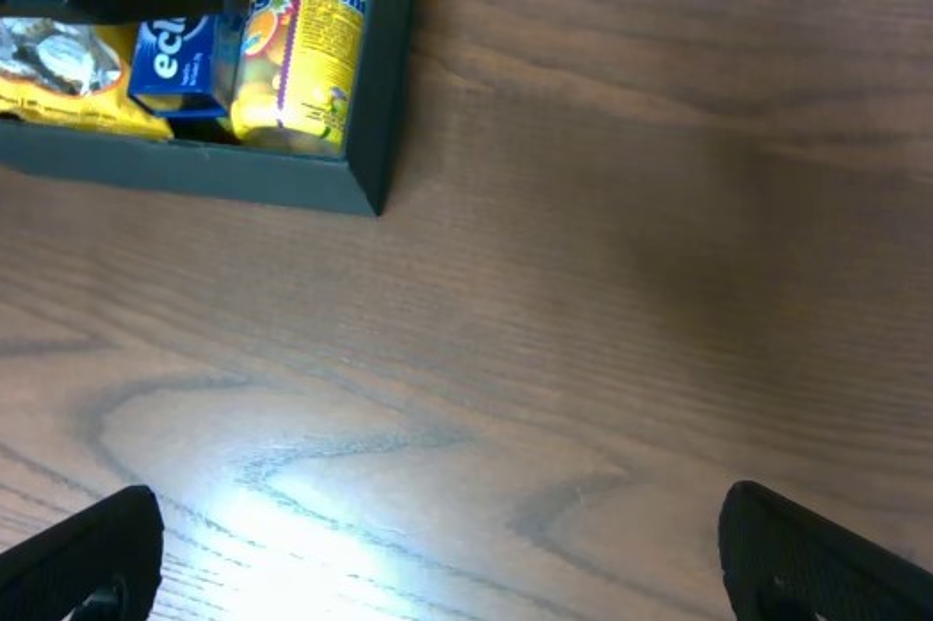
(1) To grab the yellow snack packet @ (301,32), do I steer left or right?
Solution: Left
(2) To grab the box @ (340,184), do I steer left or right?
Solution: Left
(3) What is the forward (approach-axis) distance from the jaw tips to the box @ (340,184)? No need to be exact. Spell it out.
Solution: Eighteen centimetres
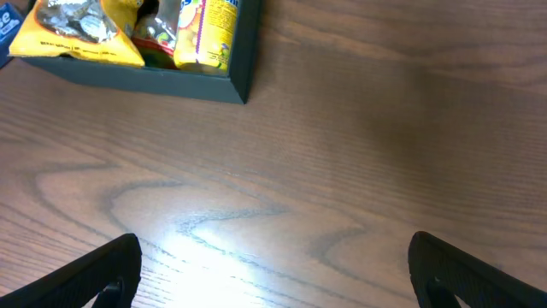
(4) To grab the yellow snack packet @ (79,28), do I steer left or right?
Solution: Left
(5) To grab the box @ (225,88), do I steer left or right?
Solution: Left
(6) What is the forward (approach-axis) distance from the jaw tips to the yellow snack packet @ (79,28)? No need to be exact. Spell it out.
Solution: Nineteen centimetres
